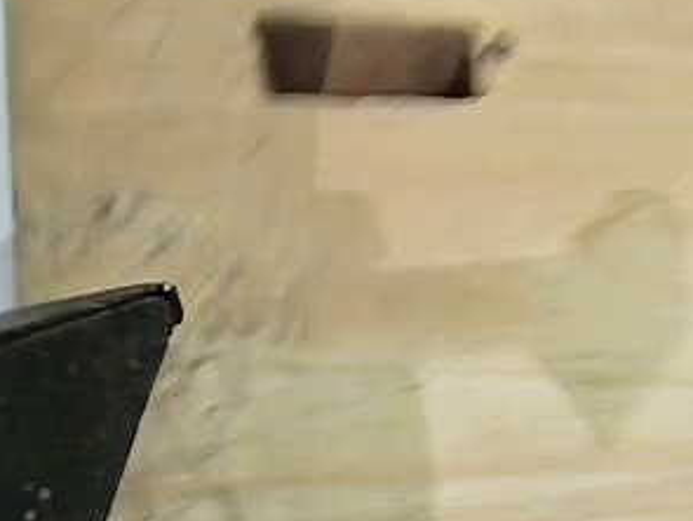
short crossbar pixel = not found
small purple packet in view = false
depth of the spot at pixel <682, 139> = 13 cm
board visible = true
